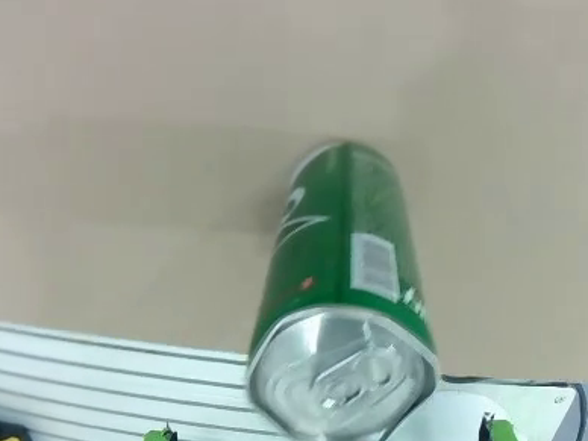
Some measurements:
Input: What's the z-distance of the point at (x=270, y=379) from the camera?
Output: 13.8 centimeters
Input: Calculate the distance from the point at (x=149, y=329) to the point at (x=270, y=379).
Output: 18.1 centimeters
Input: dist the point at (x=473, y=150) to the point at (x=102, y=388)?
Output: 43.5 centimeters
Input: How far away from the viewer does the point at (x=102, y=388) sit?
Output: 51.5 centimeters
Input: Who's farther from the camera here, the point at (x=402, y=322) or the point at (x=412, y=52)?
Output: the point at (x=412, y=52)
Input: Tell me the distance from the viewpoint to the point at (x=149, y=329).
Output: 30.1 centimeters
Input: Depth estimate for the point at (x=473, y=150), please.
Output: 24.3 centimeters
